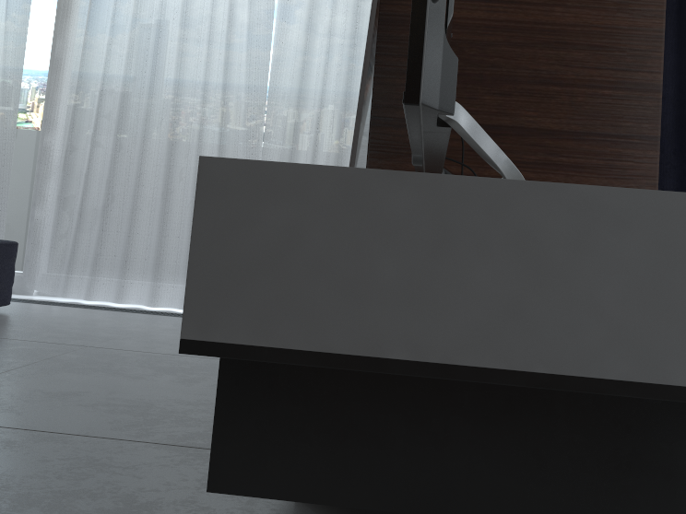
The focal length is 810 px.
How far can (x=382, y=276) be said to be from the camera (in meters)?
0.83

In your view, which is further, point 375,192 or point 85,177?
point 85,177

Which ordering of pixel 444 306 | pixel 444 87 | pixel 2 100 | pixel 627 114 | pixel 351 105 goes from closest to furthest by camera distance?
pixel 444 306 → pixel 444 87 → pixel 627 114 → pixel 351 105 → pixel 2 100

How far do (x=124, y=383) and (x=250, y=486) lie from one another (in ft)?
4.22

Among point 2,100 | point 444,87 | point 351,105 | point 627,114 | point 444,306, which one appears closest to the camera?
point 444,306

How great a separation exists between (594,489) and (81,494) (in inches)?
31.2

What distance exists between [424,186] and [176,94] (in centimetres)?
337

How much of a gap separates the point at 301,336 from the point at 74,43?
12.2 ft

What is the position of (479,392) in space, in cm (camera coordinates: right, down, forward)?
(16, 16, 99)

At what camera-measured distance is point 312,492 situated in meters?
1.02

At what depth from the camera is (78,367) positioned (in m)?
2.39

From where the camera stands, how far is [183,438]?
67.9 inches

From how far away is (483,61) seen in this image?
7.25ft

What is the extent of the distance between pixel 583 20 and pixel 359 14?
1881 millimetres

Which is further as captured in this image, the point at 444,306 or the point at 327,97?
the point at 327,97

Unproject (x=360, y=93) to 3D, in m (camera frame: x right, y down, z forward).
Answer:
(0.05, -0.46, 2.24)

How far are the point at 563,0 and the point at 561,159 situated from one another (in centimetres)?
45

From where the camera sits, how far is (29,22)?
14.0 ft

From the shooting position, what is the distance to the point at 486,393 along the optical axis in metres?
0.99

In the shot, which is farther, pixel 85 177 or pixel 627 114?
pixel 85 177

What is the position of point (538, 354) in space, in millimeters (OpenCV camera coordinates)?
(192, 94, 810)

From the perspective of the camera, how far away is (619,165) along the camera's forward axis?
7.14 feet

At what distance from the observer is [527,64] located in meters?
2.20
